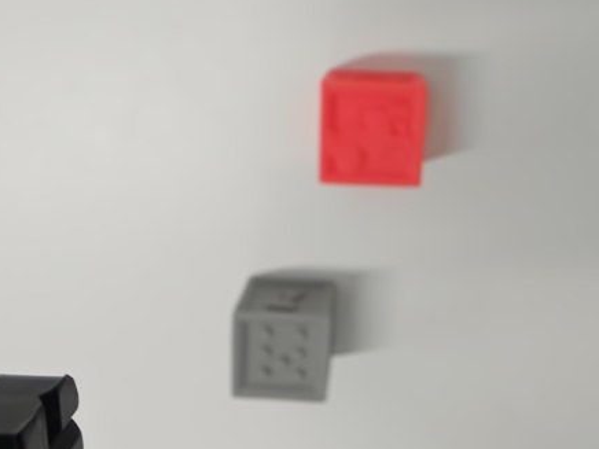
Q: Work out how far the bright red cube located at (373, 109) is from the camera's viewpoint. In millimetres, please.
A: I'd estimate 356 millimetres.
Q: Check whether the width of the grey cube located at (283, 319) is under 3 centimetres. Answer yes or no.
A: no
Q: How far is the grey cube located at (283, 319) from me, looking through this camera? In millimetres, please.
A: 387 millimetres.
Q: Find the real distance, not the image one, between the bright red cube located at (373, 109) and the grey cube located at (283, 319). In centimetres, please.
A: Roughly 12.7 centimetres in a straight line.
